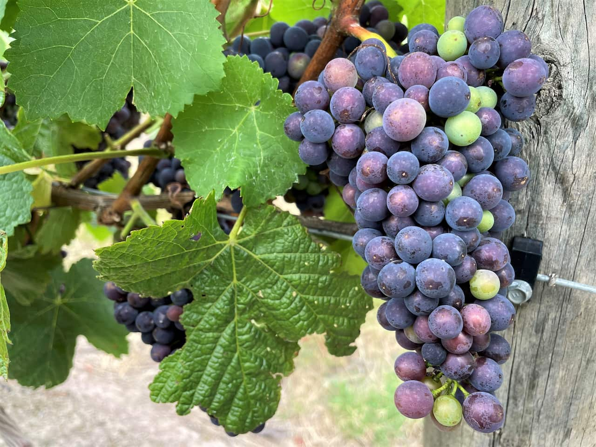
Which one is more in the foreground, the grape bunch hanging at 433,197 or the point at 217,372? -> The grape bunch hanging at 433,197 is closer.
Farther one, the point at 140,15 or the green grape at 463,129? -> I think the point at 140,15.
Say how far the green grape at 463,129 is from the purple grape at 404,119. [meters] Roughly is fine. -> Around 0.02 m.
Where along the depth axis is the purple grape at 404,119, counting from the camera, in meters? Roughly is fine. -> Depth: 0.25 m.
